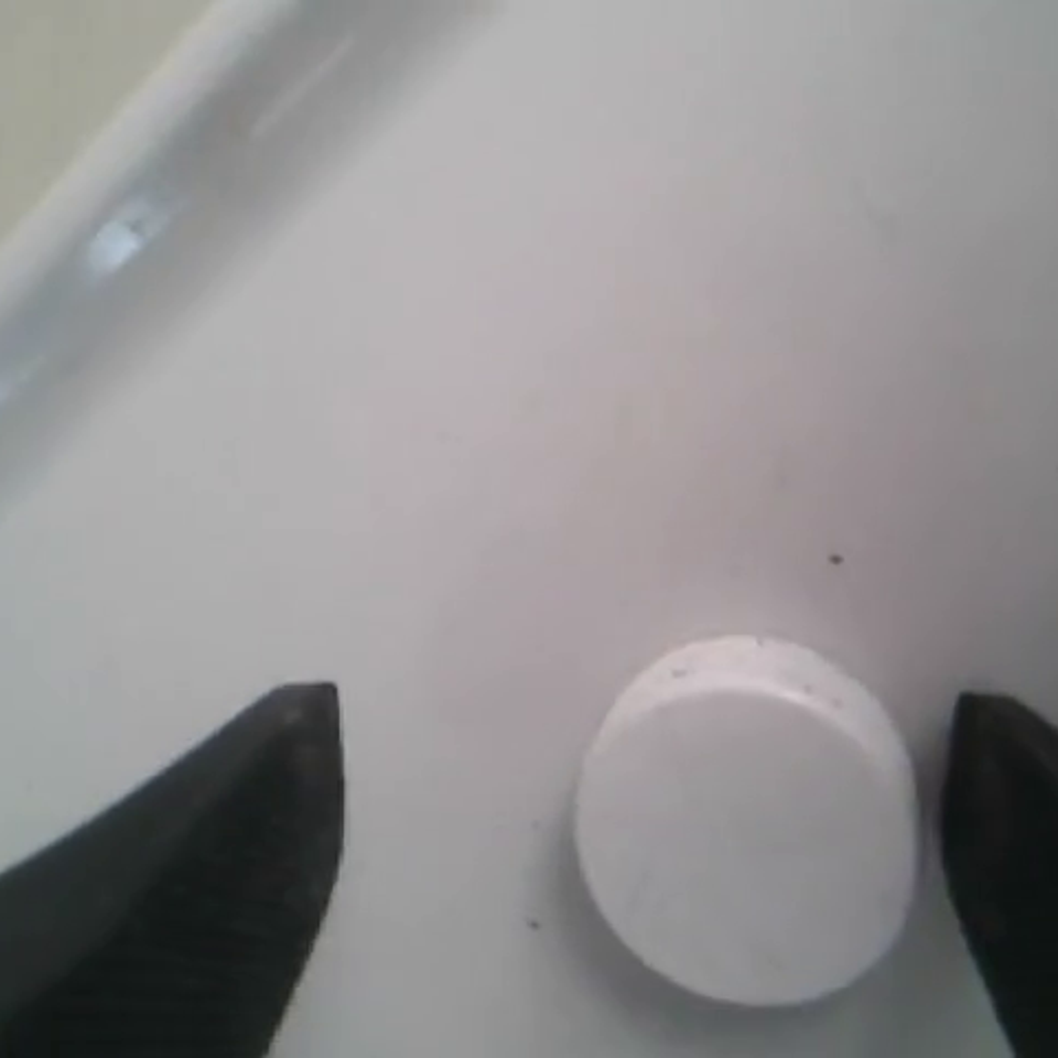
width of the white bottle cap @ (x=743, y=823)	40 mm
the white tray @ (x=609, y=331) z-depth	132 mm
